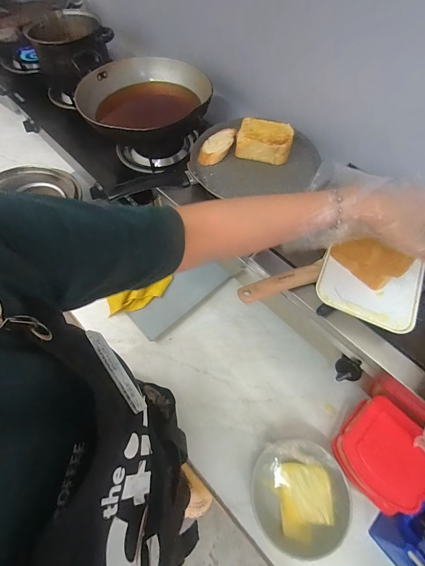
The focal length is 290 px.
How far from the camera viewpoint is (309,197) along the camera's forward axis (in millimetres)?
318

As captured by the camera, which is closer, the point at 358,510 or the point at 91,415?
the point at 91,415

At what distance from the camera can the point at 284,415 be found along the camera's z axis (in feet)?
1.825

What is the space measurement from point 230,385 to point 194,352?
0.099m

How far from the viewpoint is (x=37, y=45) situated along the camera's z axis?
758 mm

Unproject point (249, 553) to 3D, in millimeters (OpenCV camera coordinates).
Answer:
(127, 906, 992)

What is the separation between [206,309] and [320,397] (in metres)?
0.294

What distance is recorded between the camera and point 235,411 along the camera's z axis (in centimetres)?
56.4

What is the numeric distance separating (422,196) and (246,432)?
470 mm

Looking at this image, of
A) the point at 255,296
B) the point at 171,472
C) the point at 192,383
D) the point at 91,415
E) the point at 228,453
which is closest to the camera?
the point at 91,415

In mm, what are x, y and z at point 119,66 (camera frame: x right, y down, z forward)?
(-228, -534, 704)

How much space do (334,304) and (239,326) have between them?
0.790 feet

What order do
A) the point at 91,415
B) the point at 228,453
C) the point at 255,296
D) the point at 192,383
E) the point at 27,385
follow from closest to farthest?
1. the point at 27,385
2. the point at 91,415
3. the point at 255,296
4. the point at 228,453
5. the point at 192,383

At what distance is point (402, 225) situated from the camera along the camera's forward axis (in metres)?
0.319

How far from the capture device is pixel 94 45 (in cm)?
77.0

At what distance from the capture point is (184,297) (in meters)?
0.672

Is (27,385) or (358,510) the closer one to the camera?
(27,385)

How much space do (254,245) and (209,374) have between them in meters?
0.355

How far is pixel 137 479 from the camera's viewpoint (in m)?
0.241

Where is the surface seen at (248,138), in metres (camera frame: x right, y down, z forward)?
(0.077, -0.306, 0.606)

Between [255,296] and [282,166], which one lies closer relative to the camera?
[255,296]

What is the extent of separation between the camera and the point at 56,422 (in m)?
0.186

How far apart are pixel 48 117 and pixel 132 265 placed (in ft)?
3.473
